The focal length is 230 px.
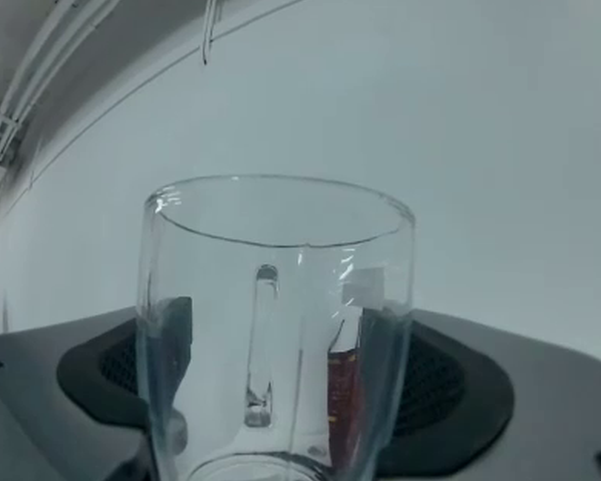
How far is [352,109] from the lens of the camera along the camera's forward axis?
0.501m

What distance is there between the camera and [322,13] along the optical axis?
555 mm

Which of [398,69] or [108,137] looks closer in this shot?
[398,69]

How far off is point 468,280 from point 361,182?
28.2 cm

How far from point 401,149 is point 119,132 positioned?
119.5 cm

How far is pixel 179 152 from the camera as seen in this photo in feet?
2.193

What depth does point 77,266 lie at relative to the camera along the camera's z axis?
31.85 inches

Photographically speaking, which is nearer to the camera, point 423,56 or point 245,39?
point 423,56

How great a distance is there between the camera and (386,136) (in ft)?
1.548

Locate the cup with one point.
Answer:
(275,363)

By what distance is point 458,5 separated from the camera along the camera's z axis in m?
0.410

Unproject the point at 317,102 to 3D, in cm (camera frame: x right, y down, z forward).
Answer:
(5.1, -35.5, 53.2)

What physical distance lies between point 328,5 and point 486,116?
0.644m

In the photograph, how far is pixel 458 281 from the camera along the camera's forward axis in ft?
1.341

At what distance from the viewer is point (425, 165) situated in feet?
1.453

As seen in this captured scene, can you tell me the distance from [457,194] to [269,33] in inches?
31.26

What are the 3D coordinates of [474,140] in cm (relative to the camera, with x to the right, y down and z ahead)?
(37.8, -19.3, 40.9)

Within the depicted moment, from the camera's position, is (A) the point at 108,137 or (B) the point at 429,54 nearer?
(B) the point at 429,54
